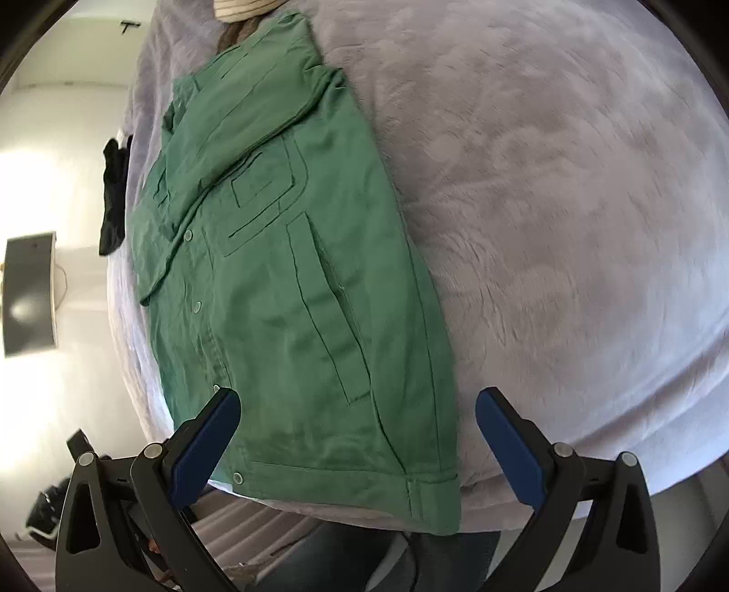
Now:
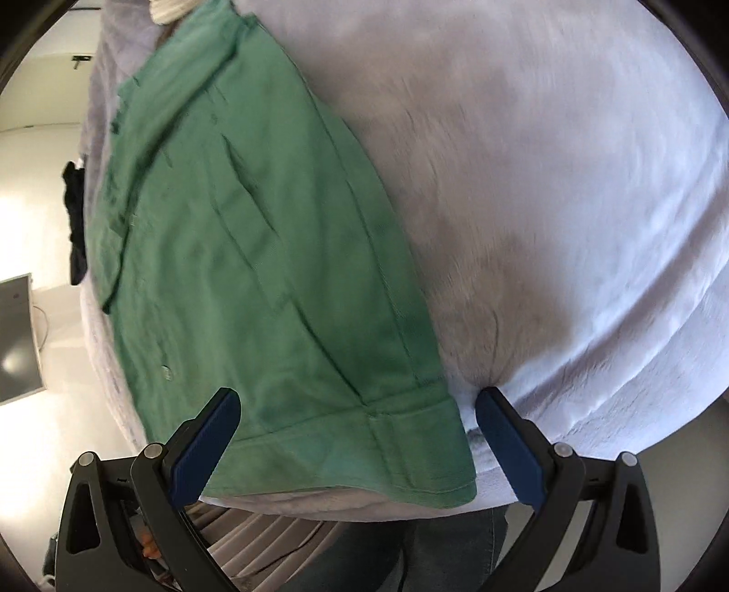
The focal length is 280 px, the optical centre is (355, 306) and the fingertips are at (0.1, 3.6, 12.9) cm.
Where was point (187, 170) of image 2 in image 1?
[258, 221]
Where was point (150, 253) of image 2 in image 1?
[209, 279]
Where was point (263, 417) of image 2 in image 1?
[326, 461]
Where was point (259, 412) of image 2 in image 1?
[324, 457]
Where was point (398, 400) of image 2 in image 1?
[426, 476]
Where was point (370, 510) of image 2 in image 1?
[377, 521]
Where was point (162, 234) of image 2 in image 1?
[225, 269]
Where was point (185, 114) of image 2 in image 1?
[256, 154]
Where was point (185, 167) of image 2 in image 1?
[256, 217]
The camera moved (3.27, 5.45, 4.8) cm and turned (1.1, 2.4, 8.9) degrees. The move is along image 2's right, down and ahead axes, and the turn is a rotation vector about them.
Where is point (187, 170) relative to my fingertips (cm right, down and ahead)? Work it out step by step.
Match in image 1: (258, 221)
Lens distortion: too large to triangulate
Depth by eye ≈ 17.6 cm
Right of the camera ≈ -13.6 cm
Down from the camera ≈ -11.0 cm
Offset = (right, down, depth) − fingertips = (-13.6, -11.0, 17.6) − (0.1, 3.6, 12.9) = (-13.7, -14.6, 4.7) cm
Between the fingers? no
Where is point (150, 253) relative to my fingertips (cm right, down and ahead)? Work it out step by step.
Match in image 1: (209, 279)
Lens distortion: too large to triangulate
Depth by eye ≈ 21.9 cm
Right of the camera ≈ -20.2 cm
Down from the camera ≈ -5.3 cm
Offset = (right, down, depth) − fingertips = (-20.2, -5.3, 21.9) − (0.1, 3.6, 12.9) = (-20.3, -8.9, 9.0) cm
Between the fingers? no
